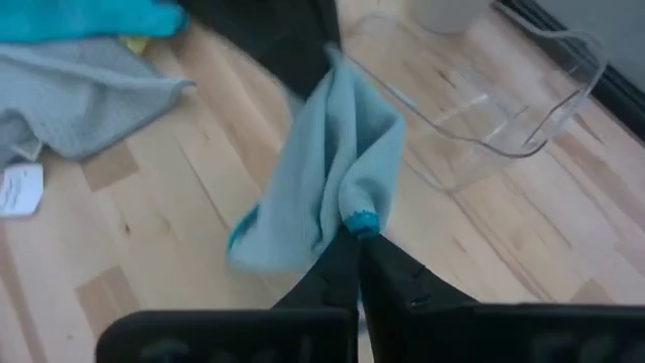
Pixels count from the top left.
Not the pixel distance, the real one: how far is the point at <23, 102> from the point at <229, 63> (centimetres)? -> Approximately 19.5 centimetres.
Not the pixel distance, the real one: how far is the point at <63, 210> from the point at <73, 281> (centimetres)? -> Approximately 6.8 centimetres.
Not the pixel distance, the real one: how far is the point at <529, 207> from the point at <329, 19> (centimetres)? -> Approximately 31.5 centimetres.
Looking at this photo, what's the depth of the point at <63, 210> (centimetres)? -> 29.7 centimetres.
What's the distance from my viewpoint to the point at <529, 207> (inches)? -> Around 13.4 inches.
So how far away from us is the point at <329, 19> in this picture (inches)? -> The camera is 5.1 inches from the point at <329, 19>.
